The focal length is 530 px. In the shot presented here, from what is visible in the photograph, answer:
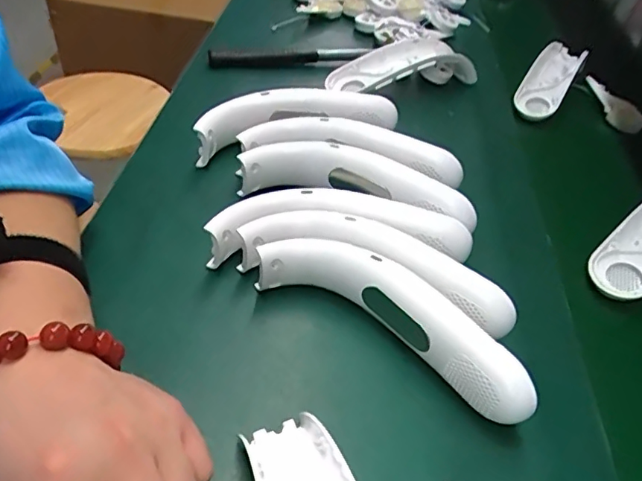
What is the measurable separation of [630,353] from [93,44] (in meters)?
1.467

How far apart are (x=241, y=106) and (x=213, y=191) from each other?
9.1cm

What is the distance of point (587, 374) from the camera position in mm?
393

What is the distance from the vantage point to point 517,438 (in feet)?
1.082

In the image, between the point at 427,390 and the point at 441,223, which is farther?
the point at 441,223

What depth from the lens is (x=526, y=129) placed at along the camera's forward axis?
623 millimetres

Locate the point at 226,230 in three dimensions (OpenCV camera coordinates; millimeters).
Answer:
(-69, -7, 385)

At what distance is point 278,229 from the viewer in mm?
388

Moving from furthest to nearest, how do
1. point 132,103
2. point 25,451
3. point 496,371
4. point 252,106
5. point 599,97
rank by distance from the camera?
1. point 132,103
2. point 599,97
3. point 252,106
4. point 496,371
5. point 25,451

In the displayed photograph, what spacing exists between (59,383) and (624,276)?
17.08 inches

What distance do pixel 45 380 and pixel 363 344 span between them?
0.206m

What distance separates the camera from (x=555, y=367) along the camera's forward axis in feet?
1.288

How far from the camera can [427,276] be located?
355 mm

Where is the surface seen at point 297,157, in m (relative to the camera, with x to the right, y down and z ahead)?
(-0.020, -0.072, 0.455)

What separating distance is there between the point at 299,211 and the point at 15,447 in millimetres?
235

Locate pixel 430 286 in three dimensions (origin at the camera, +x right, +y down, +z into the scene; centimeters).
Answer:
(7.3, 3.0, 34.9)

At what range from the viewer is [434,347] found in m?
0.341

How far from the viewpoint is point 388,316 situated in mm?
364

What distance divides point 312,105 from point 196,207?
0.151m

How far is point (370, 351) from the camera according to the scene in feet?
1.219

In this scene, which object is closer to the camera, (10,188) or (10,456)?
(10,456)

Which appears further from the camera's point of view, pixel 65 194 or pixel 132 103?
pixel 132 103

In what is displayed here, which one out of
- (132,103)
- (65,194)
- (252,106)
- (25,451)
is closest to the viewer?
(25,451)
